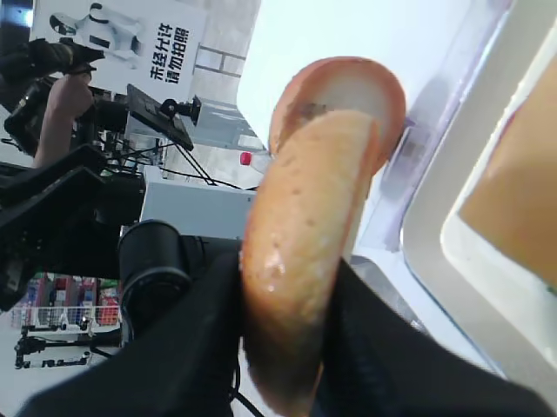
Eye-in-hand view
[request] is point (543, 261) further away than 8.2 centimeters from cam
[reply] Yes.
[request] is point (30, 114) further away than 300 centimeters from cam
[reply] No.
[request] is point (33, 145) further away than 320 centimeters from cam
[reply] No.
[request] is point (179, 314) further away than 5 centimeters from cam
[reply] Yes.
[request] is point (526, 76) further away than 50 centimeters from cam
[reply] No.
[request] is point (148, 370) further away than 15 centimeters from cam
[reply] No.
